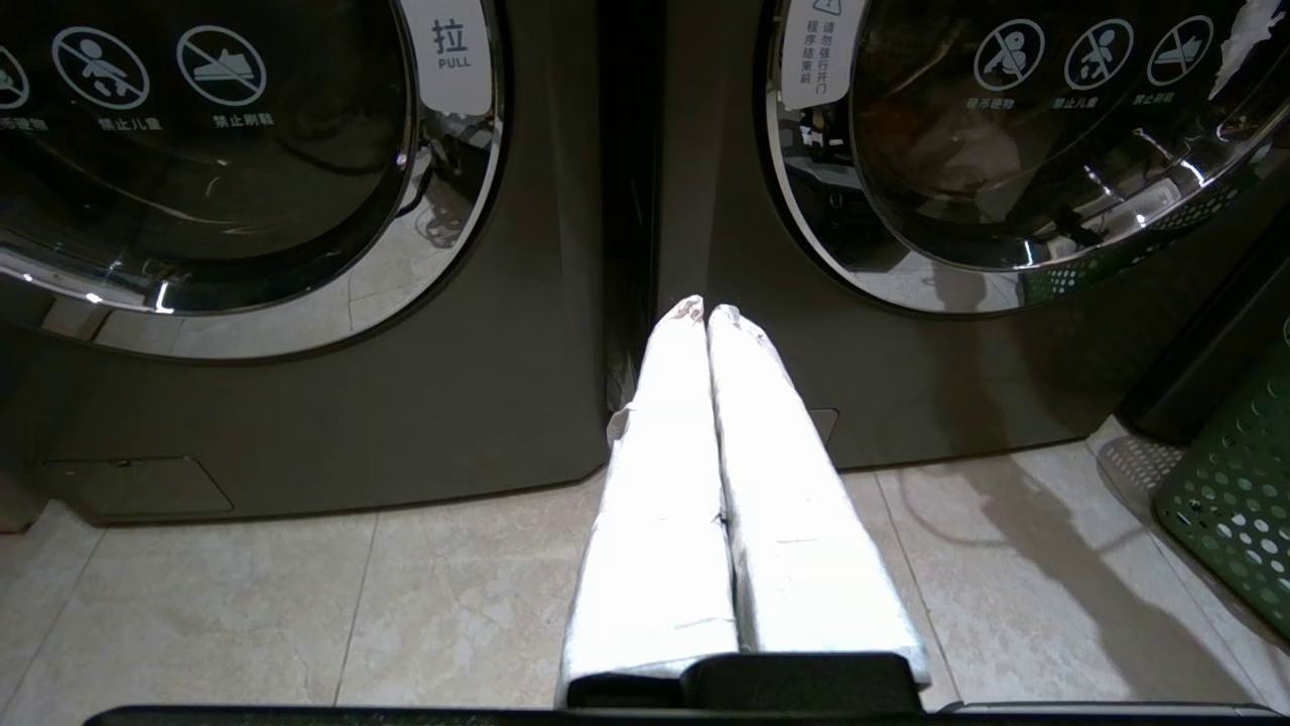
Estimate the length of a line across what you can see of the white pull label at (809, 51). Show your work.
True span ≈ 5.6 cm
Edges: (782, 48), (852, 58)
Apparent span = sqrt((852 - 782)^2 + (58 - 48)^2) = 71 px
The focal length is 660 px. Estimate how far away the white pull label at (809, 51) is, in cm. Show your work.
Distance = focal length * true span / apparent span = 660 * 5.6 / 71 = 52.1 cm
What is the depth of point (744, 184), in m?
0.583
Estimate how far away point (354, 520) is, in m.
0.859
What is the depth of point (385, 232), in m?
0.570
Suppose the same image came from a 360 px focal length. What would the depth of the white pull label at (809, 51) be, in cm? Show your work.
Distance = focal length * true span / apparent span = 360 * 5.6 / 71 = 28.4 cm
